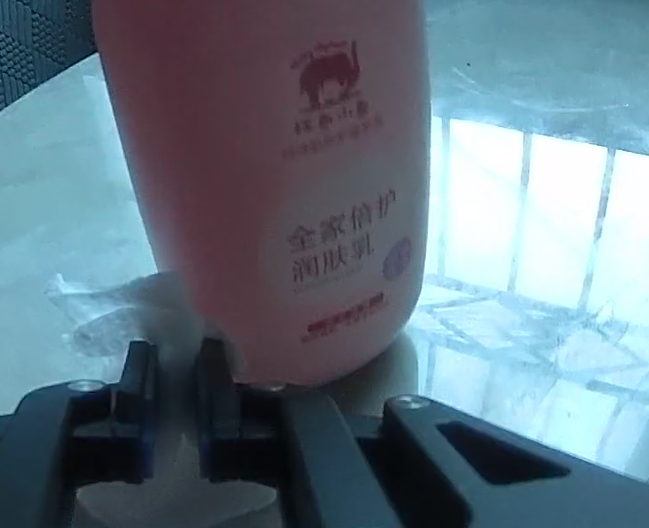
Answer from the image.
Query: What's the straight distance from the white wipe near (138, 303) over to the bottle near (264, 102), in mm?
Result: 49 mm
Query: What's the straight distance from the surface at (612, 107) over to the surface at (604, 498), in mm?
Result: 321 mm
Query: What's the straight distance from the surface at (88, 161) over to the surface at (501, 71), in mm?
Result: 257 mm
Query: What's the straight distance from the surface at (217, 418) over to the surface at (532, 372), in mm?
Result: 120 mm
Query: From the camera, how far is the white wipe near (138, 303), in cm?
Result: 12.2 cm
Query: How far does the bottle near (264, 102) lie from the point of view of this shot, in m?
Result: 0.134 m
